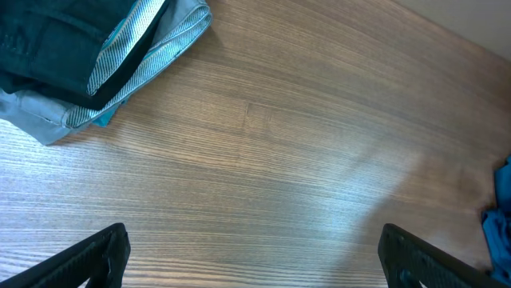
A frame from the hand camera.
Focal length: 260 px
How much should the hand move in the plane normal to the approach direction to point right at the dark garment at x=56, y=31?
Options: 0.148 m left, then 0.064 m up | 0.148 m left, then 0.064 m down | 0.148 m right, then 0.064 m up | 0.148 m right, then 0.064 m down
0.148 m left, then 0.064 m up
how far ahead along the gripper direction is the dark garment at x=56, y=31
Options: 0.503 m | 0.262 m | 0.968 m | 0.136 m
0.136 m
